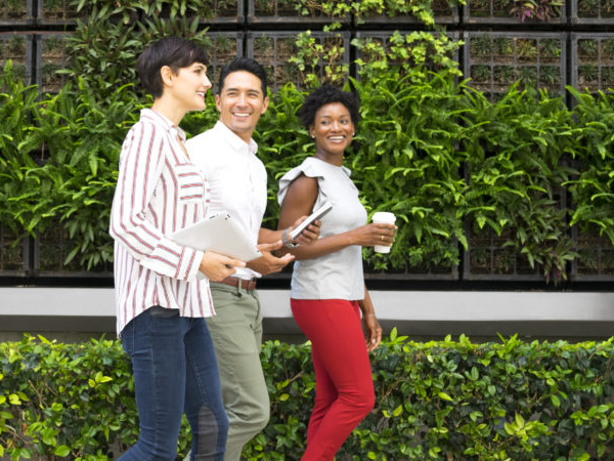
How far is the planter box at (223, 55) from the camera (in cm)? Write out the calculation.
Endpoints: (211, 32), (215, 83)
True size: about 33.8 cm
Size in pixels = sqrt((215 - 211)^2 + (83 - 32)^2) = 51 px
Focal length: about 810 px
Depth = focal length * true size / size in pixels = 810 * 33.8 / 51 = 536.8 cm
